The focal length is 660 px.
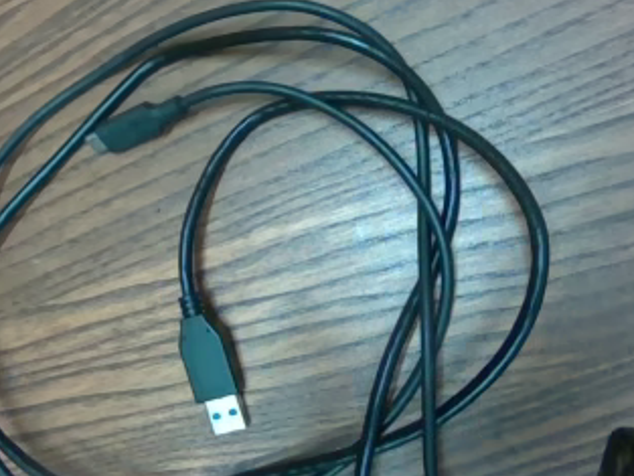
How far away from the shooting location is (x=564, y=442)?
200mm

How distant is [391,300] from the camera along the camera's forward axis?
0.703ft

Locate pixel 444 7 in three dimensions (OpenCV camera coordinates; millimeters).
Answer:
(42, -76, 217)

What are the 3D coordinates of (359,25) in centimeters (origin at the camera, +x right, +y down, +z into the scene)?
(1.4, -7.2, 22.0)

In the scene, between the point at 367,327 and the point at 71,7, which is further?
the point at 71,7

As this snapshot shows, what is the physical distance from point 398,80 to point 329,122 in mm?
27

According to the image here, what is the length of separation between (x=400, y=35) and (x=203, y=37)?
71 mm

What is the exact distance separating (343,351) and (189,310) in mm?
53

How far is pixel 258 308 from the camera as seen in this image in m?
0.224

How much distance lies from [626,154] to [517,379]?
0.247 ft

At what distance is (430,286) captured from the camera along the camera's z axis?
0.683 ft

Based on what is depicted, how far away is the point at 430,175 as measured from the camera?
21.4cm

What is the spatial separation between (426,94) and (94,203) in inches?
4.96

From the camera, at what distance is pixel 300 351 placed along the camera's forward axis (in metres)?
0.220

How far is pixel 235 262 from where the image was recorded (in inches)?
8.93

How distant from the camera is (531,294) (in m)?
0.202

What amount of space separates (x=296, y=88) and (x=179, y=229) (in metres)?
0.065

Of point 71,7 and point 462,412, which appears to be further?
point 71,7

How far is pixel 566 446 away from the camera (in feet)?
0.656

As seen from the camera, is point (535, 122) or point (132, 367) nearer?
point (535, 122)

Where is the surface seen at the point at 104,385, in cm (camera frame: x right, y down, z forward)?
(-7.7, 5.3, 23.5)
